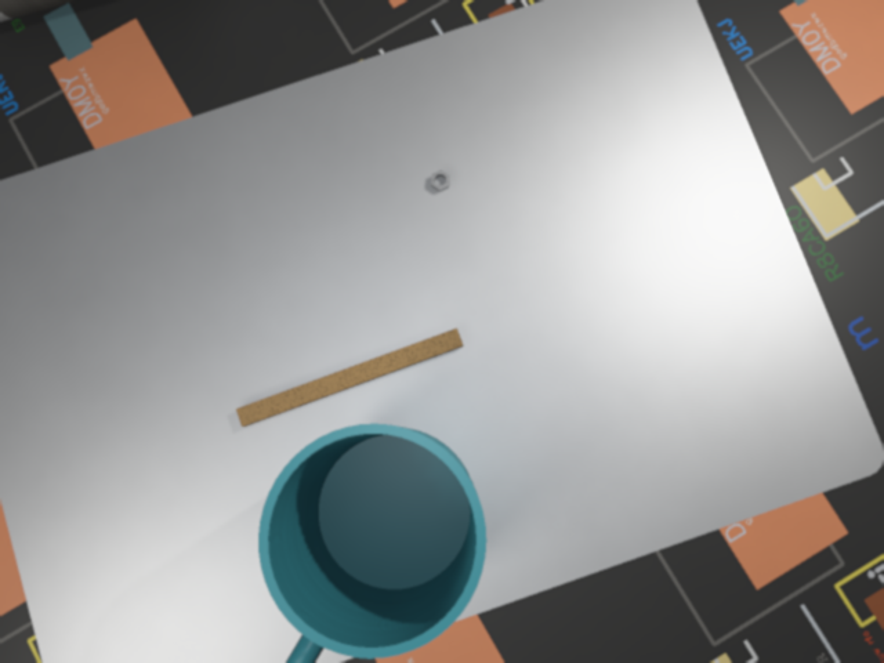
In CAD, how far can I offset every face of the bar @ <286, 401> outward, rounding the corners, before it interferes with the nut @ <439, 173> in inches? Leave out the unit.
2.9
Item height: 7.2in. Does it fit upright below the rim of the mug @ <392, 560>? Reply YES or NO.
NO
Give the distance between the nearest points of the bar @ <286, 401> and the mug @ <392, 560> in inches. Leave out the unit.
1.0
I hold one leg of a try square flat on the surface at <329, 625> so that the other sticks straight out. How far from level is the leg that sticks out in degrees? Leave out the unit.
0
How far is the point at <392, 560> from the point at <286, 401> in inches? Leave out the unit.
3.8
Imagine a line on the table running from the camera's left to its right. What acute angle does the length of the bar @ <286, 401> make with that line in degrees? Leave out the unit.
20
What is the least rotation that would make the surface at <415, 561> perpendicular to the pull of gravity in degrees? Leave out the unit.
0
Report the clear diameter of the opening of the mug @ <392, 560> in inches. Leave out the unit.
3.1
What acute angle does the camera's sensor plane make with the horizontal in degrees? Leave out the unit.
8
